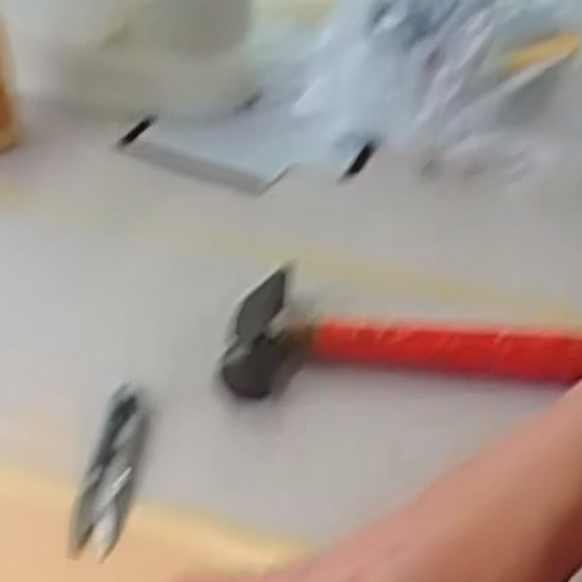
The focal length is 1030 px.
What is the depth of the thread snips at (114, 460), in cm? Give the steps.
Edge pixels: (138, 386), (79, 556)
Real span ≈ 8.5 cm
Span in pixels = √((138 − 79)² + (556 − 386)²) = 180 px
Distance = focal length × real span / span in pixels = 1030 × 8.5 / 180 = 48.6 cm
